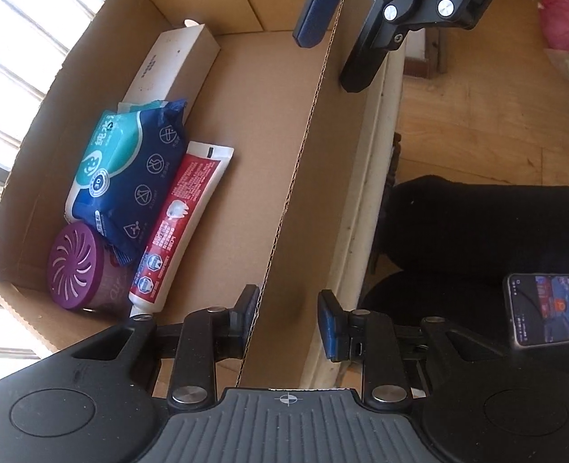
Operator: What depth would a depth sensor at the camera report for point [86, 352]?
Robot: The camera is 73 mm from point [86, 352].
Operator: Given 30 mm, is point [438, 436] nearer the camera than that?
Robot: Nope
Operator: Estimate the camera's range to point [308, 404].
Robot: 61 mm, roughly.
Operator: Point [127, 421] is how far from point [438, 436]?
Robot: I'd say 56 mm.
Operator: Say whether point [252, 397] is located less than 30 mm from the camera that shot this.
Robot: Nope
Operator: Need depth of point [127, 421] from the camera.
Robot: Point [127, 421] sits about 51 mm away.
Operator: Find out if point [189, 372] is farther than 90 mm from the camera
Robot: Nope
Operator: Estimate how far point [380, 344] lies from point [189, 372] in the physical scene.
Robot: Roughly 49 mm.
